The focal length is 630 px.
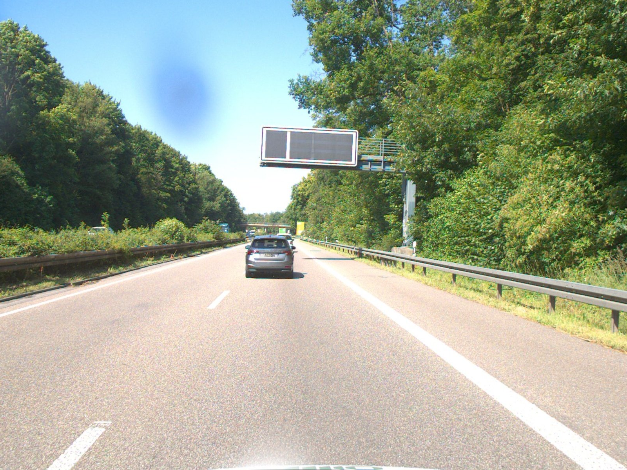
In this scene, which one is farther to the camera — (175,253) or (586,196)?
(175,253)

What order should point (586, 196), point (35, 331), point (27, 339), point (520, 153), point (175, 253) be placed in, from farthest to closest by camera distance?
point (175, 253) > point (520, 153) > point (586, 196) > point (35, 331) > point (27, 339)

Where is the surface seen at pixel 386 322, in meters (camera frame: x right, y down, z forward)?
(1.27, 1.45, 11.06)

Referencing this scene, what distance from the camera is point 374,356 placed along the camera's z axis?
8.08 m

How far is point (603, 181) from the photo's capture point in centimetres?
1579

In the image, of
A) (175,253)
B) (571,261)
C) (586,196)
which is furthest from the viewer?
(175,253)

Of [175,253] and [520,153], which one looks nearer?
[520,153]

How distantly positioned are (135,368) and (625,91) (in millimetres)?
11392

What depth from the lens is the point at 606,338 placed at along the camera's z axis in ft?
30.8

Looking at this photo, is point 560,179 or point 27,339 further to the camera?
point 560,179

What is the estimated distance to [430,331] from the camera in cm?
1026

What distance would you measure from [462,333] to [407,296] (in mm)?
5906

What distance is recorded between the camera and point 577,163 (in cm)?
1617

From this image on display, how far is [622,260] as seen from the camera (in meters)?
15.0

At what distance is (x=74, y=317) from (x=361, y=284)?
10218 millimetres

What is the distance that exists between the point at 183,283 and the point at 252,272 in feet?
8.76

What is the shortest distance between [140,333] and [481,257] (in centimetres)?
1354

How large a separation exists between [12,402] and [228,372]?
222cm

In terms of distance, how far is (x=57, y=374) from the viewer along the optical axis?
6.57m

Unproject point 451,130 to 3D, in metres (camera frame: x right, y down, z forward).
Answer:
(6.27, -4.55, 28.89)

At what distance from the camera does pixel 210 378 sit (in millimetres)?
6581

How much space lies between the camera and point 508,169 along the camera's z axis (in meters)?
20.7

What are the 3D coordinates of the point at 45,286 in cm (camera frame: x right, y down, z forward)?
(-698, 127, 1632)
